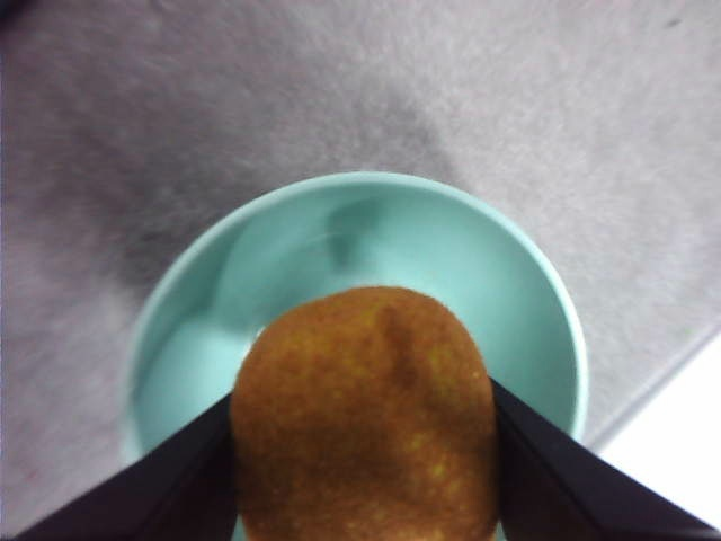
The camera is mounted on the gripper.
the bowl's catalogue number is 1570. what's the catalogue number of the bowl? it's 1570
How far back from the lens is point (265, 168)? It's roughly 0.18 m from the lens.
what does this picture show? a gripper with dark fingers holding a brownish-orange lumpy object over a mint-green bowl on a grey surface.
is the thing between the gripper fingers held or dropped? held
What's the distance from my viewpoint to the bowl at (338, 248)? About 0.18 m.
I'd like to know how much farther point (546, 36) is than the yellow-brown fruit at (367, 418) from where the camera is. Estimated 0.10 m.
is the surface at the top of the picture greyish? yes, it's grey
